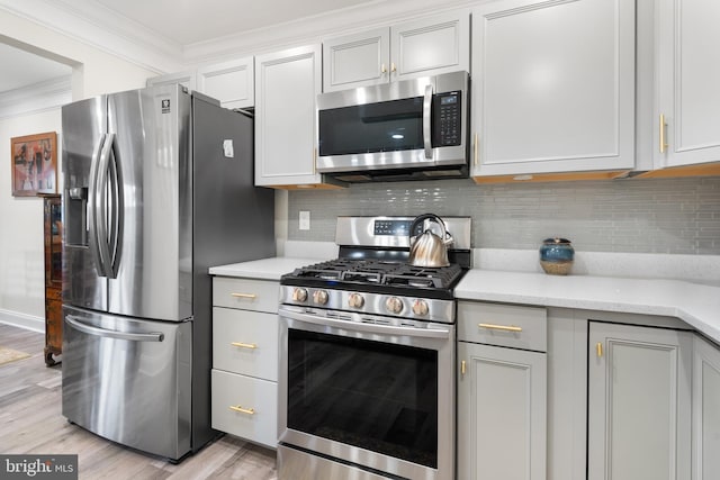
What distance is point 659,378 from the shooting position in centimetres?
121

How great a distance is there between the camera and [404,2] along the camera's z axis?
227cm

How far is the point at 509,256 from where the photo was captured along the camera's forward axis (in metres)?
1.98

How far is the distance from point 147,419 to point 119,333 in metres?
0.46

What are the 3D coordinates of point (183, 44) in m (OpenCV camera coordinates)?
(-1.41, -1.57, 2.90)

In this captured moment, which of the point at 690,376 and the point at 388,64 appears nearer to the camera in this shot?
the point at 690,376

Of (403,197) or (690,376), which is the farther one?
(403,197)

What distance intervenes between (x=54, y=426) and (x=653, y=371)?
9.92 ft

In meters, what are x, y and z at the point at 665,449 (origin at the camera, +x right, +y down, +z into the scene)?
(1.02, 0.70, 1.21)

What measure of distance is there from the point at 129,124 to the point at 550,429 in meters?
2.35

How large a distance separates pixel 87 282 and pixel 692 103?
2882mm

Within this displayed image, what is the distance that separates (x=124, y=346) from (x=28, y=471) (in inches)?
27.7

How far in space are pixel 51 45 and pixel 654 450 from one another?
3.57 metres

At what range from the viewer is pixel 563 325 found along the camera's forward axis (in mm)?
1336

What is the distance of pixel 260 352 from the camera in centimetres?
188

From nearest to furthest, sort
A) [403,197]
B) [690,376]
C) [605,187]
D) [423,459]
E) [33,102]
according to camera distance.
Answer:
[690,376] < [423,459] < [605,187] < [403,197] < [33,102]

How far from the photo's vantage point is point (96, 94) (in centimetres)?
242

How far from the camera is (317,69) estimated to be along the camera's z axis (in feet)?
6.83

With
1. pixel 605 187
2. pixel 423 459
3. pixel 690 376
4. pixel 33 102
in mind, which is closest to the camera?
pixel 690 376

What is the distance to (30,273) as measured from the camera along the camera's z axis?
4062 millimetres

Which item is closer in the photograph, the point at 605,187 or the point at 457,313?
the point at 457,313

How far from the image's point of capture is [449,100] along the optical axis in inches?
67.9

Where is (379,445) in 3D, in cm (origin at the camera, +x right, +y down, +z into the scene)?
(8, 87, 153)
